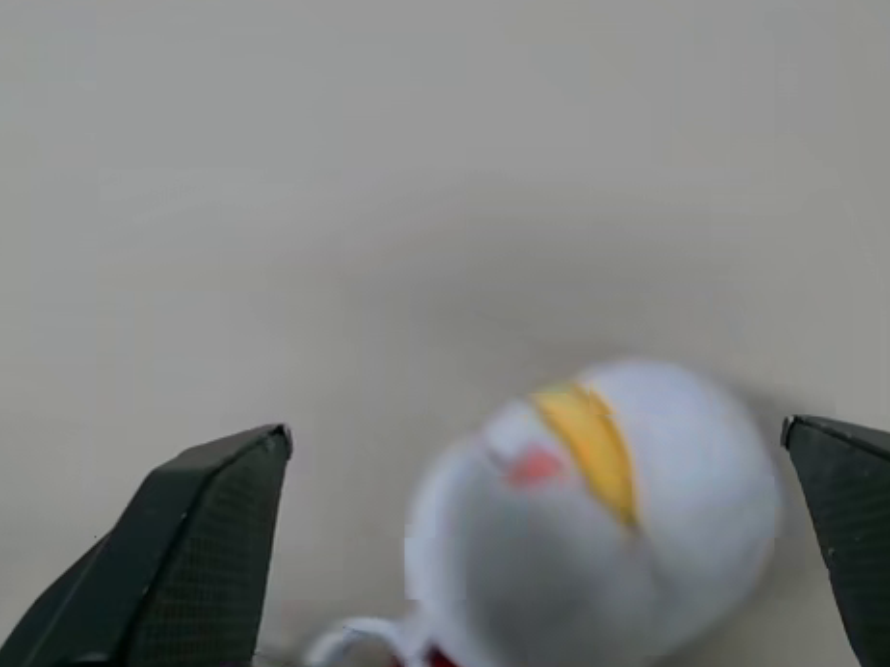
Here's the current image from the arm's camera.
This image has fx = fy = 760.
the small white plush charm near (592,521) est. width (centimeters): 6.0
